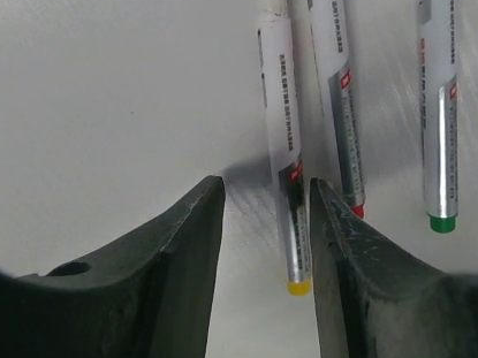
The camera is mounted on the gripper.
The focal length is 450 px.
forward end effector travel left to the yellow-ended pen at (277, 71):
2.0 centimetres
